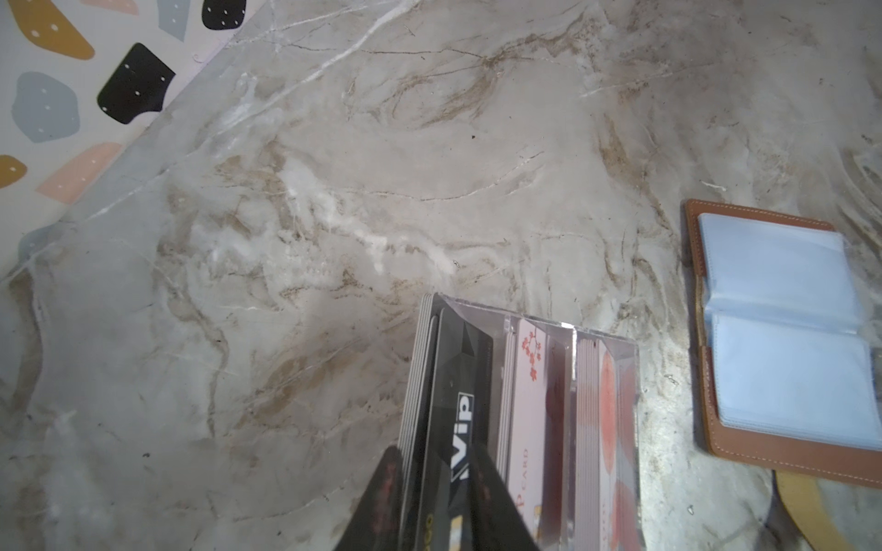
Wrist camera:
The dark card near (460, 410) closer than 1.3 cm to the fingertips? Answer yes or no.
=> no
